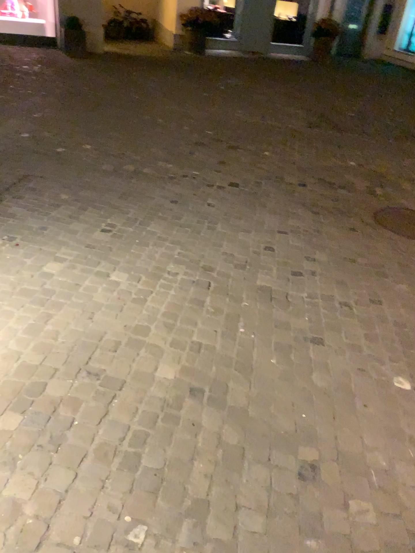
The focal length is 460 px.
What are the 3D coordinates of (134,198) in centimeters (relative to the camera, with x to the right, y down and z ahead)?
(-63, -62, 397)

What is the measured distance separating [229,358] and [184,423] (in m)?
0.49

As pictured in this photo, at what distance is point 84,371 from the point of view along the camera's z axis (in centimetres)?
209

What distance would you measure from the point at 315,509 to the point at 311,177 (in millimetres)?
3818

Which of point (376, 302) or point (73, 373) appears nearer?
point (73, 373)

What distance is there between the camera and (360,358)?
241cm

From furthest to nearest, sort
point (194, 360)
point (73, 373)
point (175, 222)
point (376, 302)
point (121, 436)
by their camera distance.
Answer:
point (175, 222) → point (376, 302) → point (194, 360) → point (73, 373) → point (121, 436)

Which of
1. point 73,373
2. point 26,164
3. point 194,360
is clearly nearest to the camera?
point 73,373

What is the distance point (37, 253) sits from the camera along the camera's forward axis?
9.92 feet

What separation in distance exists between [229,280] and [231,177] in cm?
194

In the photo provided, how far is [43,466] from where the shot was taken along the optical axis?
1646 mm

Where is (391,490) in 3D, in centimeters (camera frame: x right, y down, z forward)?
(71, 85, 175)

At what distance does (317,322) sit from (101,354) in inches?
49.2

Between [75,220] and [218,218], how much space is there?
3.77 feet

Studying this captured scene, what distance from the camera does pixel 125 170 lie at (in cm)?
450

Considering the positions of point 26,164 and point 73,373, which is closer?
point 73,373

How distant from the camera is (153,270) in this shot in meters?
2.97

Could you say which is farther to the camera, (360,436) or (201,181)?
(201,181)

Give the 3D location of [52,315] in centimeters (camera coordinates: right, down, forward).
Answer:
(-83, 24, 244)

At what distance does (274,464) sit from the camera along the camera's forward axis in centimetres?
178

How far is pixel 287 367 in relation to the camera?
2301mm

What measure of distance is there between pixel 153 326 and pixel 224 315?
0.43 metres

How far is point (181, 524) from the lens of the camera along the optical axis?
1483 millimetres
